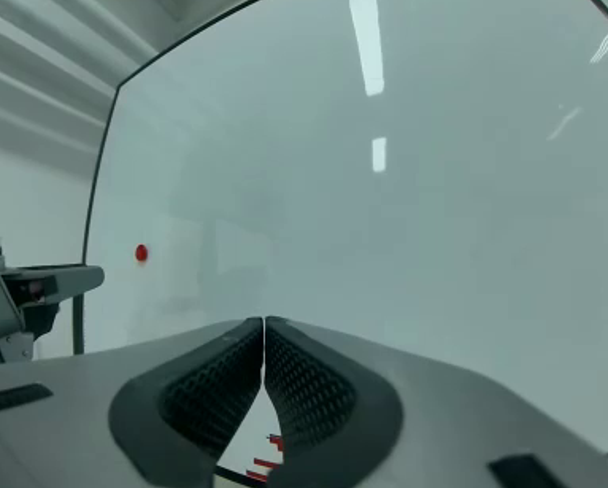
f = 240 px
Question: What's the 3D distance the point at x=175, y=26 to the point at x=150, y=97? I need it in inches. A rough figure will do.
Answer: 68in

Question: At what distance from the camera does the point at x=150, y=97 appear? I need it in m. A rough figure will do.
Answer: 0.44m

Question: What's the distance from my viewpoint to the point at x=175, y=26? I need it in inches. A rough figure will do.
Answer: 50in

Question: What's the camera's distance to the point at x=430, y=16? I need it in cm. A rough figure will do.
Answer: 25cm

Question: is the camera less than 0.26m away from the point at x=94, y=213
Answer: no

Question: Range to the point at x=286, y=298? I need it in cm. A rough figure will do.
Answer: 29cm

